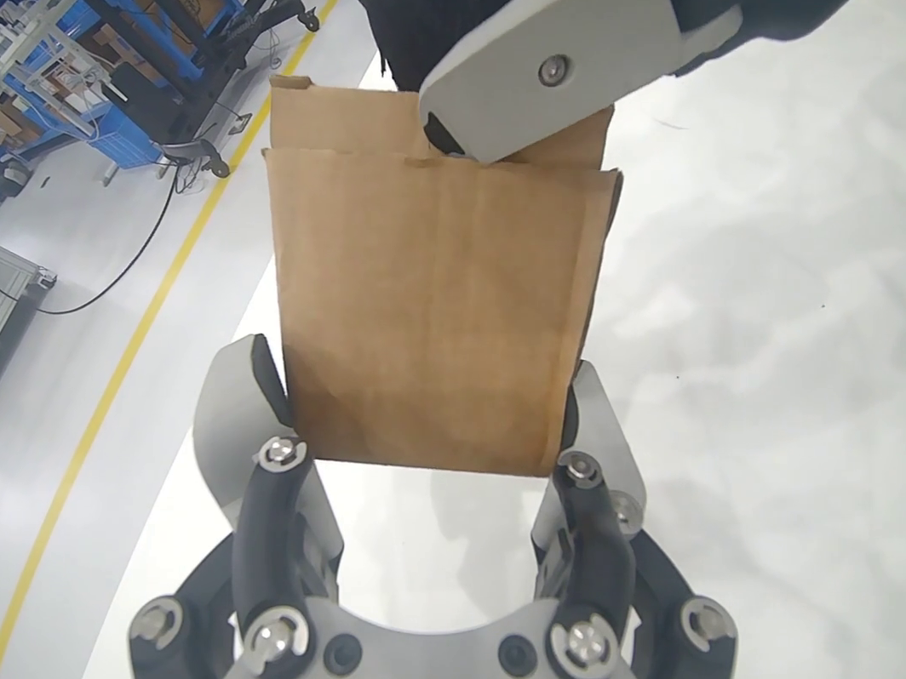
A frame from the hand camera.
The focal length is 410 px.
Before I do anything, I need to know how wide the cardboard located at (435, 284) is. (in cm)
8.0 cm
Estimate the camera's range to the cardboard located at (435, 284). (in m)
0.102 m
